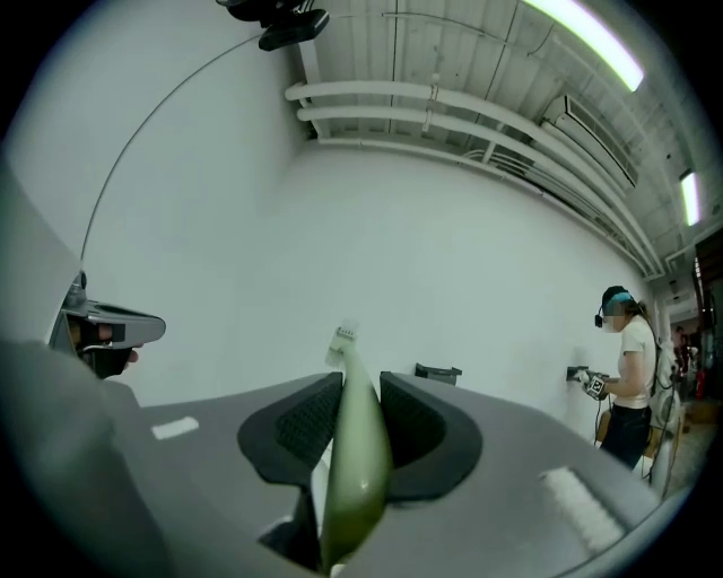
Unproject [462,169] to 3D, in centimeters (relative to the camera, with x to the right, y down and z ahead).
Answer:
(80.5, -94.7, 106.2)

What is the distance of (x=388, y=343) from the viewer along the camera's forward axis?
745 millimetres

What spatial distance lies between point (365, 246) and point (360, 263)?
10.2 cm

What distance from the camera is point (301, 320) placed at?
788 millimetres

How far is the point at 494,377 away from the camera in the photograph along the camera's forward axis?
2.191 ft

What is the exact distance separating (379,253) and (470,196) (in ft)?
2.67

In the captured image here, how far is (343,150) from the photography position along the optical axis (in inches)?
44.89

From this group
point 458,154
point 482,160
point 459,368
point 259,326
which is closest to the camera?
point 459,368

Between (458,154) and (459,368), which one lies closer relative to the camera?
(459,368)

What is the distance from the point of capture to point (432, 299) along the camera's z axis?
2.605 ft

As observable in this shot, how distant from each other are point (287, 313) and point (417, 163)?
1362 mm

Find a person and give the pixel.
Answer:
(625, 379)

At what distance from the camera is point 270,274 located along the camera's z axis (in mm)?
858

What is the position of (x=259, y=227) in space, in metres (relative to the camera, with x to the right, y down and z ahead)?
(-0.640, -0.394, 0.950)

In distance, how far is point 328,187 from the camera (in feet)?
3.34

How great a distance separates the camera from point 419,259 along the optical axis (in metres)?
0.85

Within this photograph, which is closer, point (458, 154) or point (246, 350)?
point (246, 350)

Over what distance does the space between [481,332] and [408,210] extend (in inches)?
31.06
